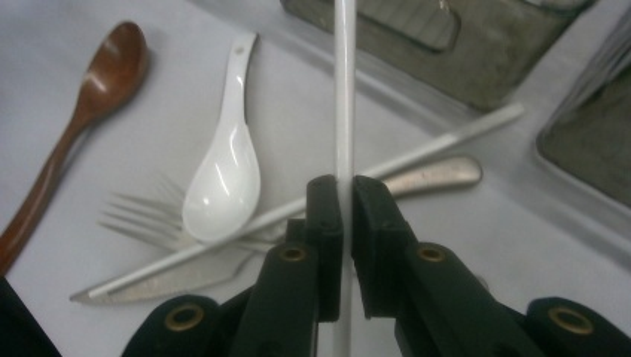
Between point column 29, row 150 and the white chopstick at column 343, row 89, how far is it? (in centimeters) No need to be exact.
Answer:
25
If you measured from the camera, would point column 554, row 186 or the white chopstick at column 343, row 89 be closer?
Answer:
white chopstick at column 343, row 89
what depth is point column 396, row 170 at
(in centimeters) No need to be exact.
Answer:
17
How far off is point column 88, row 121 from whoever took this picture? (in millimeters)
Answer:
206
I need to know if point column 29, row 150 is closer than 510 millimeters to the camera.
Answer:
Yes
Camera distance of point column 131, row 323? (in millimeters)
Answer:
179
